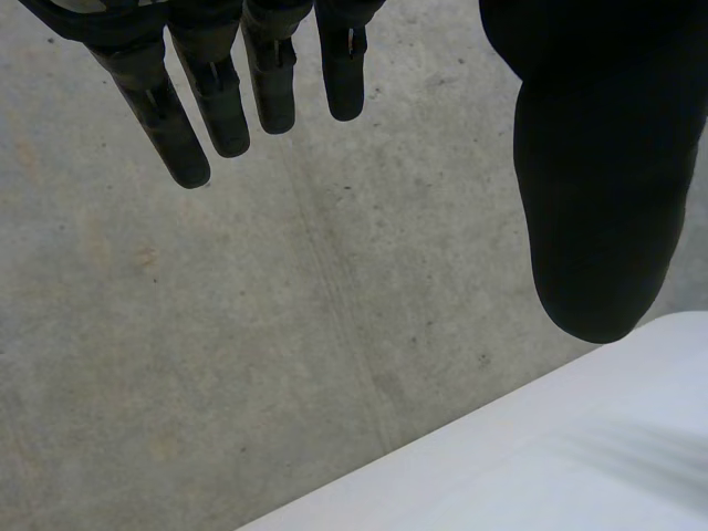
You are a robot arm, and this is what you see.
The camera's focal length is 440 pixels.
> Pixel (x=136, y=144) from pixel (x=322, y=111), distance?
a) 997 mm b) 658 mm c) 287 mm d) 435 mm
c
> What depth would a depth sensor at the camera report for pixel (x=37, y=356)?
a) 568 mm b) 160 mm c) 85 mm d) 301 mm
a
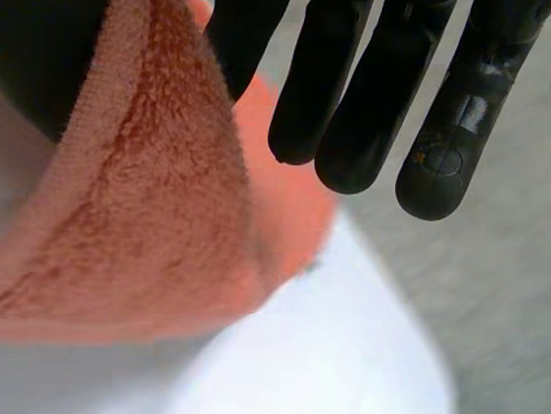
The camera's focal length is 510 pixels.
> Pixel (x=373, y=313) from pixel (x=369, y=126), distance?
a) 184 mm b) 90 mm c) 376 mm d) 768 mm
c
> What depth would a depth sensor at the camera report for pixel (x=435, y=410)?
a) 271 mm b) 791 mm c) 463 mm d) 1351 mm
c
